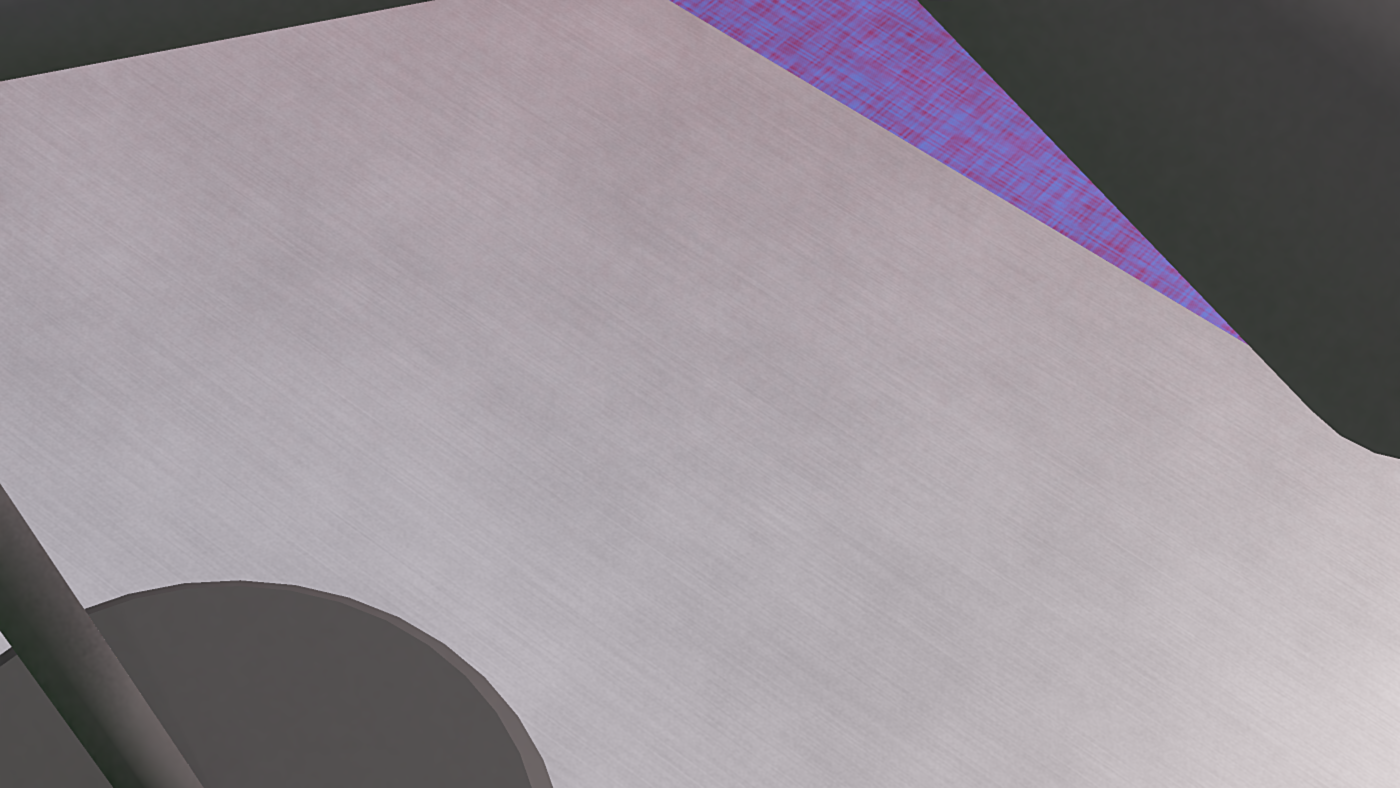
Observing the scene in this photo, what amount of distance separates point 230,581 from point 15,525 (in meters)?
0.114

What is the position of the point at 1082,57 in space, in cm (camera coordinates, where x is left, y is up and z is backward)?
(-4.2, 3.7, -27.0)

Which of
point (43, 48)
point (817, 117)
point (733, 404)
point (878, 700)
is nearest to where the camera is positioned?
point (43, 48)

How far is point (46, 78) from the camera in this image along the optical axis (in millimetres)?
564

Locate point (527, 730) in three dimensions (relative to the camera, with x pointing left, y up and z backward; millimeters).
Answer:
(32, -63, -466)

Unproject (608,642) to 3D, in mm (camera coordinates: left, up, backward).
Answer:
(18, -48, -482)

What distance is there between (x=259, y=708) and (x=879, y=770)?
117 millimetres

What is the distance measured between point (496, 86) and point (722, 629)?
16.0 centimetres

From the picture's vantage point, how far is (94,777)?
1.402ft

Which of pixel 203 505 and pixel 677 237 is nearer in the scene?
pixel 203 505

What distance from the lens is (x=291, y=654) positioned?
1.473 feet

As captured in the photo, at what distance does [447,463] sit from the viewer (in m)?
0.506

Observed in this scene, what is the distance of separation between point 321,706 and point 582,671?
0.056 meters

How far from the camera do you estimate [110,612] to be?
1.476 feet

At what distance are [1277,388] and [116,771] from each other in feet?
0.912

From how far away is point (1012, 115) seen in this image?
1.846 m

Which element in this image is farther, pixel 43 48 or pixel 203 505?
pixel 203 505

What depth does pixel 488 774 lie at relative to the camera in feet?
1.436

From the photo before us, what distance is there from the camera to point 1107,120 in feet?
0.908

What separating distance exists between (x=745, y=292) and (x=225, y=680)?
160mm

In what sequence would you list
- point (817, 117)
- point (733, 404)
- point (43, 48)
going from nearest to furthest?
1. point (43, 48)
2. point (733, 404)
3. point (817, 117)

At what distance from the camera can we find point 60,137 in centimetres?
55.2
